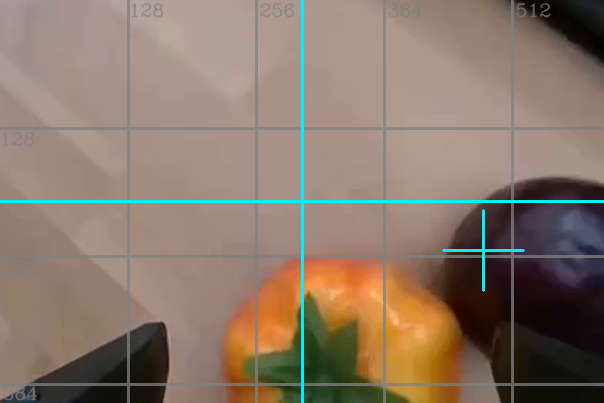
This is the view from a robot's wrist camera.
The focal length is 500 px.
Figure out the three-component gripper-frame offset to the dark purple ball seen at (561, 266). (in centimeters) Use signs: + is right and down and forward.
7.2, -0.6, 4.1

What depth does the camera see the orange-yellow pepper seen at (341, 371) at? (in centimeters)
14.5

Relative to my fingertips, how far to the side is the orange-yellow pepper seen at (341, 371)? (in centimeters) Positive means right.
0.7

